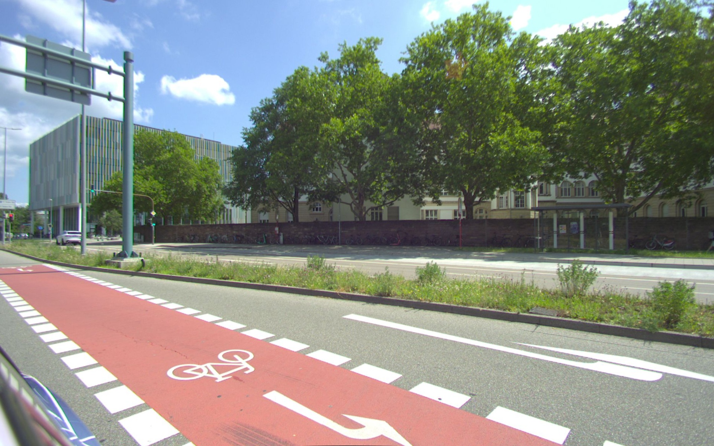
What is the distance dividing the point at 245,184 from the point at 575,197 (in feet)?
176

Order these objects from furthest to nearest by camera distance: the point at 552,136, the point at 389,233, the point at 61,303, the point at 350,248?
the point at 389,233
the point at 350,248
the point at 552,136
the point at 61,303

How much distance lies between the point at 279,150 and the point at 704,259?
88.7 ft

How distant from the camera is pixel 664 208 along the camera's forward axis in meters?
48.3

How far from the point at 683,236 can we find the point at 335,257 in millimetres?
24045

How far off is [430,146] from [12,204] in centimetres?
4360

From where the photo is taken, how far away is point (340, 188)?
39.0 metres

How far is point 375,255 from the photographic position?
80.4 ft

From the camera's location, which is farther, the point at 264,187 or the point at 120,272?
the point at 264,187

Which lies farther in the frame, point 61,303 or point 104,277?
point 104,277

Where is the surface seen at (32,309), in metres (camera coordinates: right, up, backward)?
(-5.87, -1.57, -6.84)

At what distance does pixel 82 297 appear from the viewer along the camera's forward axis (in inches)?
314

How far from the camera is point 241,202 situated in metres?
37.5

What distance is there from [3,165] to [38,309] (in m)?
45.0

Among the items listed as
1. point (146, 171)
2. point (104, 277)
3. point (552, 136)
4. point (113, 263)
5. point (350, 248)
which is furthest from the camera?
point (146, 171)

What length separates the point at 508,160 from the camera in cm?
2365

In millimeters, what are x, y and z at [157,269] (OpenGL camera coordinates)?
(-5896, -1410, -11245)

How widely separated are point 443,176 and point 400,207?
694 inches

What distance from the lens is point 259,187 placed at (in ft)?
114

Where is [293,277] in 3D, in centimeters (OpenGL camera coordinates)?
(-138, -130, -885)

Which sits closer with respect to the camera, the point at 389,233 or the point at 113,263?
the point at 113,263

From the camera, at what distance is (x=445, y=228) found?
3101 centimetres

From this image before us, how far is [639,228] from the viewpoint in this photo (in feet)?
86.4
